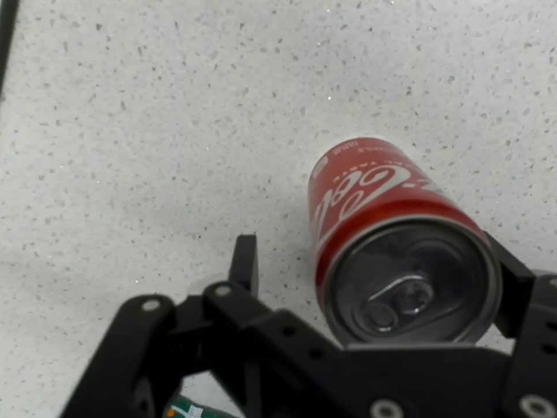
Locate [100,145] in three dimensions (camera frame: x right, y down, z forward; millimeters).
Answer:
(-90, -32, 217)

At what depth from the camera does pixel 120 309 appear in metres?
0.111

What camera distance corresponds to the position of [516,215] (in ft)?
0.734

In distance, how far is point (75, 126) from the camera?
0.701ft

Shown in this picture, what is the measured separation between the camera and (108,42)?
0.200 meters

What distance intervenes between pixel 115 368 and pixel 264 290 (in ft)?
0.505

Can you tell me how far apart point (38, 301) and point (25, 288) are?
0.034 feet

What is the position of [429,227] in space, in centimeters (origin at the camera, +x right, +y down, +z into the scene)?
(4.5, 0.6, 12.6)

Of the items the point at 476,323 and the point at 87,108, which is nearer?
the point at 476,323

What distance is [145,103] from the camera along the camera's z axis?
0.209 m

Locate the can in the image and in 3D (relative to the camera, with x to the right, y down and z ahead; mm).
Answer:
[369,186], at (32, -8, 148)

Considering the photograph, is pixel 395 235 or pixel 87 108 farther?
pixel 87 108

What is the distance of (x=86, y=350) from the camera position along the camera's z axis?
0.259 m

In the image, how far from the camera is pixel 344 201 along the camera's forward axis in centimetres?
14.8

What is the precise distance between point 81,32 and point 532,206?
23.9 cm

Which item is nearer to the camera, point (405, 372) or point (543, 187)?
point (405, 372)

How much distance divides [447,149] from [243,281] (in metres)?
0.138

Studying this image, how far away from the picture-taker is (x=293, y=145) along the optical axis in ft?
0.705
